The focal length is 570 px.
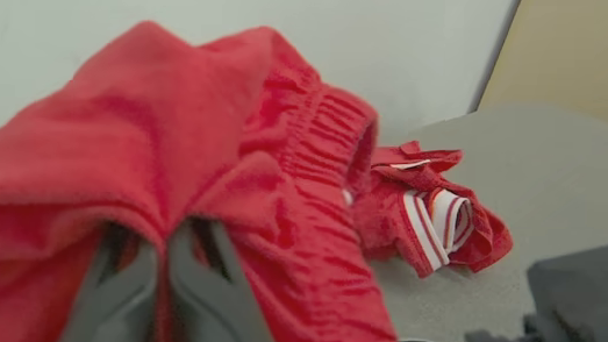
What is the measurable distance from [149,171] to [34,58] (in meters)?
0.615

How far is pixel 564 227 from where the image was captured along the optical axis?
0.726 meters

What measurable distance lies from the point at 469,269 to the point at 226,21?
49.2cm

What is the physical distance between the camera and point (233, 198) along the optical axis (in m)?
0.103

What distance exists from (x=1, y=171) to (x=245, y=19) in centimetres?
84.2

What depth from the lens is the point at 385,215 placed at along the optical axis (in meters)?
0.552

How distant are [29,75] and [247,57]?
0.595 meters

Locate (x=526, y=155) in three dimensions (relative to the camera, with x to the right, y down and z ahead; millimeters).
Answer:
(306, -24, 908)

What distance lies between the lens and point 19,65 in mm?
608

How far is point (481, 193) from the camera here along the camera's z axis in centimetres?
76.7

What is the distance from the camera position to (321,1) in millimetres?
1037

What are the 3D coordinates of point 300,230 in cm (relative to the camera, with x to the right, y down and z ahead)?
(-0.1, 1.2, 11.5)

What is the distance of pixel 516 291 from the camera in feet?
1.964

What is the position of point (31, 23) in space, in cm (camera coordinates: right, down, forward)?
(-30.8, -17.2, 59.9)

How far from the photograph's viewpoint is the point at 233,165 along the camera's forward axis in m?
0.108

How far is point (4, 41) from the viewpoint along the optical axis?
1.904ft

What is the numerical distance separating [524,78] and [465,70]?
0.463 ft

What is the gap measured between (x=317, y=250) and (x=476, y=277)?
522 mm
